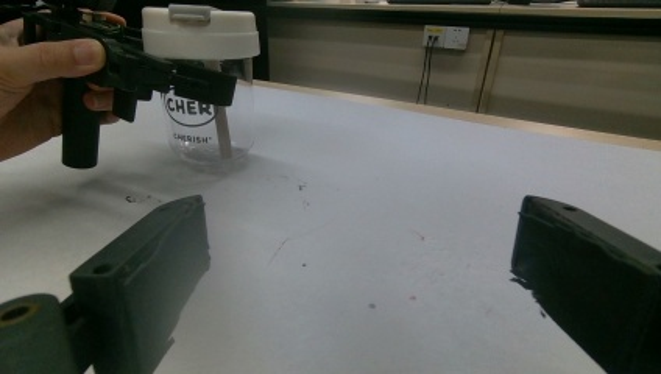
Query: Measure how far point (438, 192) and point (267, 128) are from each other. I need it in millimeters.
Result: 205 mm
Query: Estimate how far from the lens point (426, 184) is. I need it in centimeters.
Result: 27.2 cm
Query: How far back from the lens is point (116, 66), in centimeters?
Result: 20.5 cm
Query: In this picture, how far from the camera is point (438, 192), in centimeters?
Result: 26.2 cm
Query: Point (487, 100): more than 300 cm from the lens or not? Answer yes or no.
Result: No
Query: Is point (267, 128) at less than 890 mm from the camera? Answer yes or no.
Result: Yes
